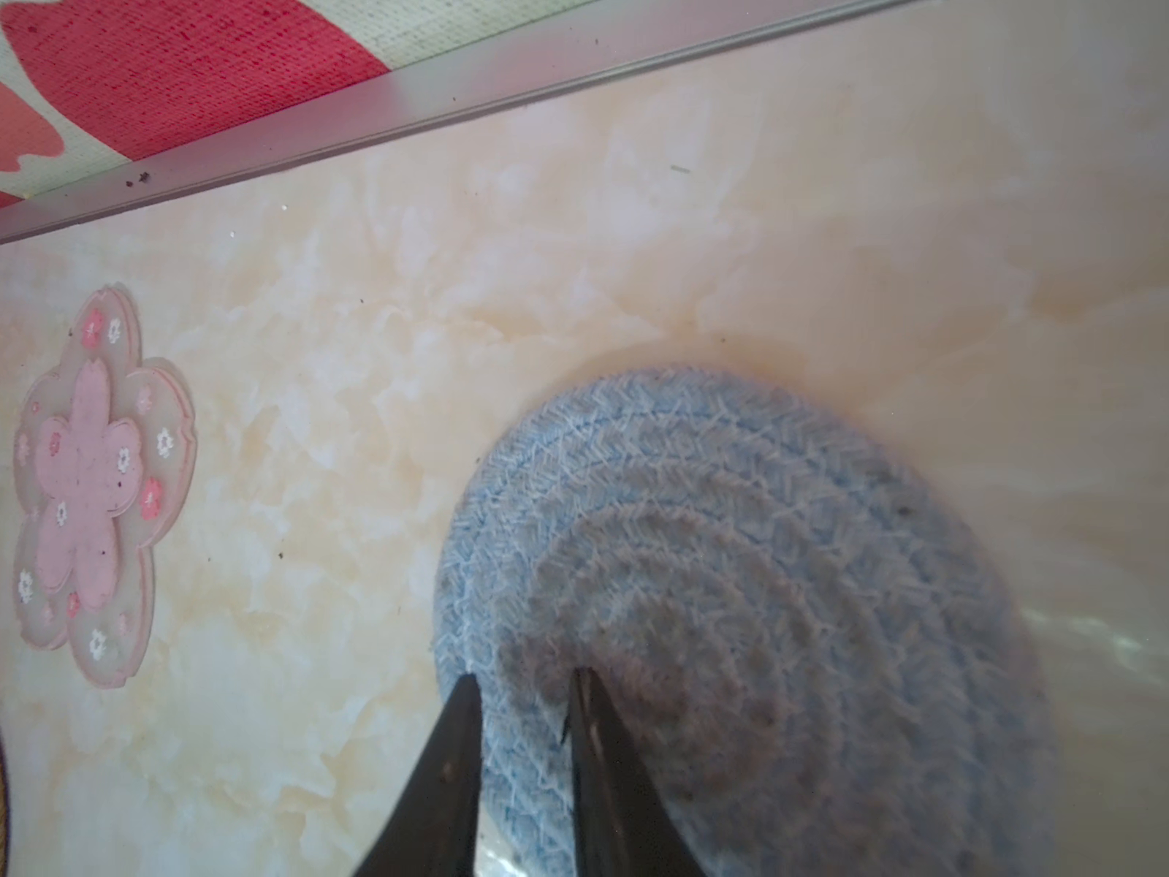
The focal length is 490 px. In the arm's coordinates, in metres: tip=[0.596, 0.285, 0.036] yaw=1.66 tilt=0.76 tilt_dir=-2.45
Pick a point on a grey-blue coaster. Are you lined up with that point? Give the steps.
Grey-blue coaster: pixel (690, 540)
Going straight down, the gripper lands at: (539, 685)
Offset right in the image ~ 0.032 m
Offset up in the image ~ 0.028 m
Image right, in the arm's axes = (cos(yaw), sin(yaw)) = (cos(1.66), sin(1.66)) = (-0.089, 0.996)
Image up, in the arm's axes = (-sin(yaw), cos(yaw)) = (-0.996, -0.089)
Move = offset right * image right + offset up * image up = 0.032 * (-0.089, 0.996) + 0.028 * (-0.996, -0.089) = (-0.031, 0.029) m
Goal = tip + move = (0.596, 0.285) + (-0.031, 0.029) = (0.565, 0.314) m
Distance to move = sqrt((-0.031)**2 + 0.029**2) = 0.042 m
Lined up (within 0.02 m)? 0.042 >= 0.02, so no
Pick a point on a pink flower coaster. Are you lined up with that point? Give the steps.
Pink flower coaster: pixel (105, 436)
Going straight down, the gripper lands at: (539, 685)
Offset right in the image ~ -0.206 m
Offset up in the image ~ 0.060 m
Image right, in the arm's axes = (cos(yaw), sin(yaw)) = (cos(1.66), sin(1.66)) = (-0.089, 0.996)
Image up, in the arm's axes = (-sin(yaw), cos(yaw)) = (-0.996, -0.089)
Move = offset right * image right + offset up * image up = -0.206 * (-0.089, 0.996) + 0.060 * (-0.996, -0.089) = (-0.041, -0.211) m
Goal = tip + move = (0.596, 0.285) + (-0.041, -0.211) = (0.555, 0.074) m
Distance to move = sqrt((-0.041)**2 + (-0.211)**2) = 0.215 m
Lined up (within 0.02 m)? 0.215 >= 0.02, so no
